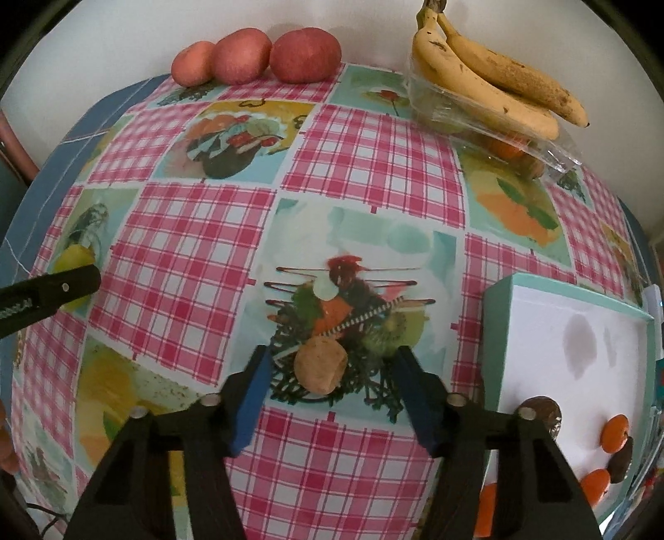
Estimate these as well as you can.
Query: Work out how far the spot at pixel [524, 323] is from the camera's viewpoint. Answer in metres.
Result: 0.122 meters
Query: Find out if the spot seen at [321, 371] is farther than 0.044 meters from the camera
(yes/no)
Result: yes
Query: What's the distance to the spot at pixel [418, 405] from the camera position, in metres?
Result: 0.081 meters
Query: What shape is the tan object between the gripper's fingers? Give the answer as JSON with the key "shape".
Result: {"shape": "round"}
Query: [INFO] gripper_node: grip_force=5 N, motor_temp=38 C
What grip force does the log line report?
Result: 5 N
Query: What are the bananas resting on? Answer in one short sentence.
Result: The bananas are on top of a clear plastic container.
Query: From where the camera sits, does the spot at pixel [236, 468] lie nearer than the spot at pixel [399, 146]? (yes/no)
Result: yes
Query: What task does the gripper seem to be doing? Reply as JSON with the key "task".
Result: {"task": "picking up a small round tan object from the table"}
